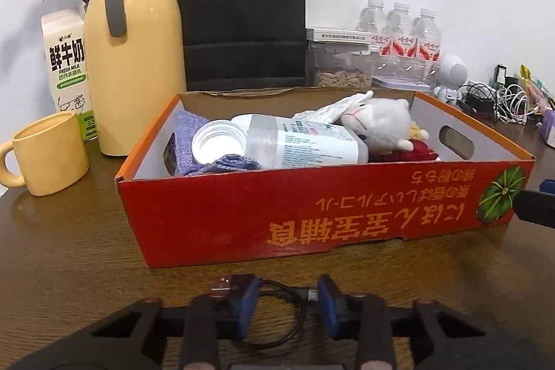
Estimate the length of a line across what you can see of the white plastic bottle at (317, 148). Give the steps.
Actual size ~ 8.2 cm
Opposite edges: (247, 139), (368, 155)
Size in the image = sqrt((368 - 247)**2 + (155 - 139)**2) = 122 px
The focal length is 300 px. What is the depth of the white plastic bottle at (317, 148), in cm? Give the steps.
Distance = focal length * actual size / size in the image = 300 * 8.2 / 122 = 20.2 cm
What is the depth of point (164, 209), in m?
0.165
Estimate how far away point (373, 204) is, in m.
0.190
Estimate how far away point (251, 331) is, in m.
0.157
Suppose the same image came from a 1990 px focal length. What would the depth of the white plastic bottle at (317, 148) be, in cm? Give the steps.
Distance = focal length * actual size / size in the image = 1990 * 8.2 / 122 = 133.8 cm
